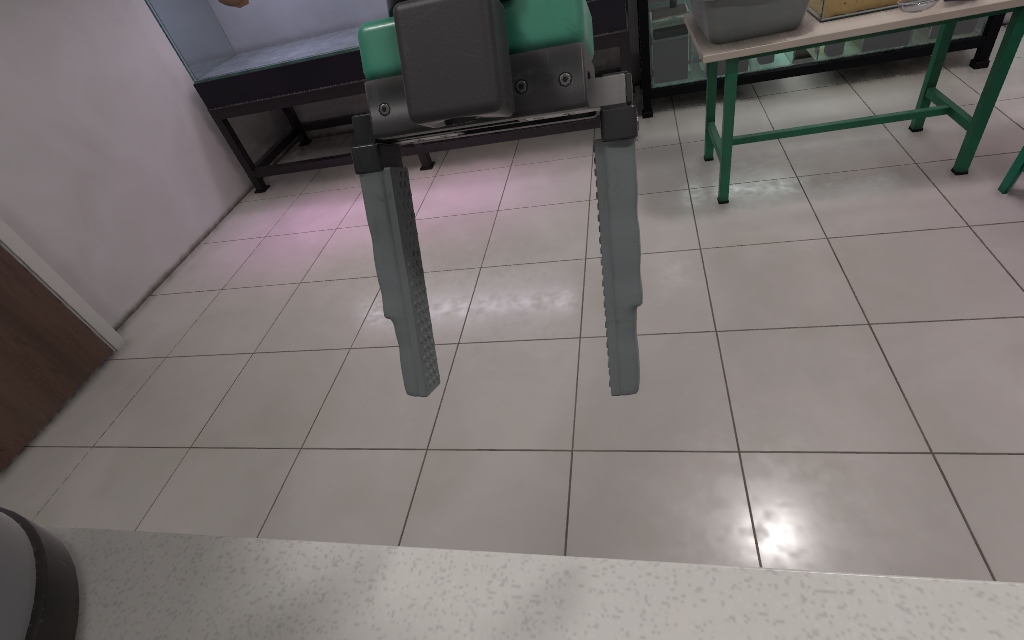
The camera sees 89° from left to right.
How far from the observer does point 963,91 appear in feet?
7.08

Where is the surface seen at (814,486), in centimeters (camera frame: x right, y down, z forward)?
(65.8, 36.2, 112.9)

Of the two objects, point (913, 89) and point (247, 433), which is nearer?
point (247, 433)

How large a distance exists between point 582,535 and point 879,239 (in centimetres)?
132.9

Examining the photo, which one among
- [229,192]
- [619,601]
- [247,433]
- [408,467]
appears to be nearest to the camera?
[619,601]

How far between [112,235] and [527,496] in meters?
2.16

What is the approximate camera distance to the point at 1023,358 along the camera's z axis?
1.24 metres

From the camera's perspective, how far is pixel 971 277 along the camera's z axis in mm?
1449

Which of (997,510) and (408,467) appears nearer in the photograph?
(997,510)

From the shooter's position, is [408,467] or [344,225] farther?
[344,225]

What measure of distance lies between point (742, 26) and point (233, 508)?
200.9 centimetres

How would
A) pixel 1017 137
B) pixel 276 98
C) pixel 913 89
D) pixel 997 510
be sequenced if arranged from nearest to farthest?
pixel 997 510
pixel 1017 137
pixel 913 89
pixel 276 98

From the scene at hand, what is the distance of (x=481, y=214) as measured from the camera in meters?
2.27

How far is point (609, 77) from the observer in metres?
0.18

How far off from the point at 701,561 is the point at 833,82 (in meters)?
2.42

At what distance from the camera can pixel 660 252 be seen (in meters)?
1.82

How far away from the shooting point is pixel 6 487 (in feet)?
5.48

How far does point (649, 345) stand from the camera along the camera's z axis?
4.992ft

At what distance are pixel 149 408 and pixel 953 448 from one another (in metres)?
2.32

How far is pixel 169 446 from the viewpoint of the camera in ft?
5.40

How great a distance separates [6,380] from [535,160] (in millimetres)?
2214

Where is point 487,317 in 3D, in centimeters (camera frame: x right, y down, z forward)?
(-8.3, -0.9, 176.8)

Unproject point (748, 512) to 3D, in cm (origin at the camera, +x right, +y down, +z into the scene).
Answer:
(51.0, 41.5, 111.9)
